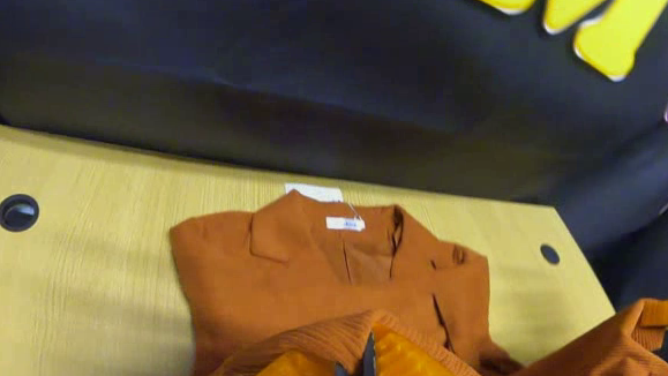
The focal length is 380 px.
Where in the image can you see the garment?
(362, 323)

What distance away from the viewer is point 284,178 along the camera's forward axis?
0.459m

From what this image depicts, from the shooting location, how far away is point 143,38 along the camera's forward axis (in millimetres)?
270

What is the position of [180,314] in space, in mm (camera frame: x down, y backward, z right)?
(135, -309, -146)

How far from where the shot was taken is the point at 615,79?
1.229ft

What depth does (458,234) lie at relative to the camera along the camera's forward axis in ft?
1.702

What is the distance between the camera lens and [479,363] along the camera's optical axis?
35.0cm

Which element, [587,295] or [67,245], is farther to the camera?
[587,295]

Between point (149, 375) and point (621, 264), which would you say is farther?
point (621, 264)

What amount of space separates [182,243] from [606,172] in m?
0.671

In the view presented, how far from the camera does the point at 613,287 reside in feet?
1.986

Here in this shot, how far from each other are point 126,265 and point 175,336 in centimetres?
9.3

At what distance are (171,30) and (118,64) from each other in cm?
6.9

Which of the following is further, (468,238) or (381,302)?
(468,238)

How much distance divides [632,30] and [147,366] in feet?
2.221

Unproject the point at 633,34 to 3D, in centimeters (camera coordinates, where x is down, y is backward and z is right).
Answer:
(-22.1, -31.4, 37.9)

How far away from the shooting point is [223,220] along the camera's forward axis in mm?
376

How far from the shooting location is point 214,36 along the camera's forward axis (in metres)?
0.283
